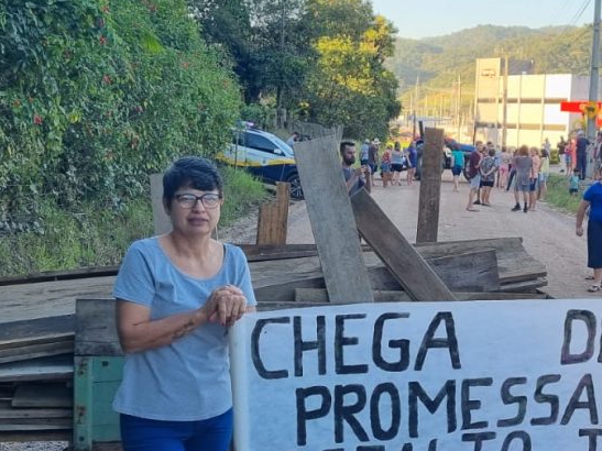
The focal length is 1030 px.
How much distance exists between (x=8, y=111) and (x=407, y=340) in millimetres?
6580

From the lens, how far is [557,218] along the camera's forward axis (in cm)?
2619

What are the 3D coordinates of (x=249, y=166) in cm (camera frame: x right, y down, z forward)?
(-128, -150, 2693)

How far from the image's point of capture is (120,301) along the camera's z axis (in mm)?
3477

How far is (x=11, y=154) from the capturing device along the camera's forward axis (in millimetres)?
10060

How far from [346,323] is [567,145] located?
49.8m

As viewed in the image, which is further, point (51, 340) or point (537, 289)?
point (537, 289)

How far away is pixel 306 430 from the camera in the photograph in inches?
152

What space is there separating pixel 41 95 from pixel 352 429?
6840 millimetres

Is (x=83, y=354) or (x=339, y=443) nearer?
(x=339, y=443)

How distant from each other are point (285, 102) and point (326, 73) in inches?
305

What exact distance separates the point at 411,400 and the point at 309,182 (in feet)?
3.79

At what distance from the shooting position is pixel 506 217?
25.2 meters

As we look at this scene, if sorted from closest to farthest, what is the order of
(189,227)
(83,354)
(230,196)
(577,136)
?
(189,227)
(83,354)
(230,196)
(577,136)

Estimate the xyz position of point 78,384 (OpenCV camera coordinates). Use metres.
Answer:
(-0.98, 0.71, 4.73)

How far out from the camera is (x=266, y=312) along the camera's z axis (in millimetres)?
3700

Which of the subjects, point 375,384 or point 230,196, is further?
point 230,196

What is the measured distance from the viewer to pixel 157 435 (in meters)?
3.51

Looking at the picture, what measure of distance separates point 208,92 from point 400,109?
43.6 m

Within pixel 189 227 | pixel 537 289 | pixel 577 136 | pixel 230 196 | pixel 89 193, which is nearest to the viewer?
pixel 189 227

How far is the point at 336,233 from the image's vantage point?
15.6 feet

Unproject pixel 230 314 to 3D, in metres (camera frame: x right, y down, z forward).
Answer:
(-0.23, 0.29, 3.44)

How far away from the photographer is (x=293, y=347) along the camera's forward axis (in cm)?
377
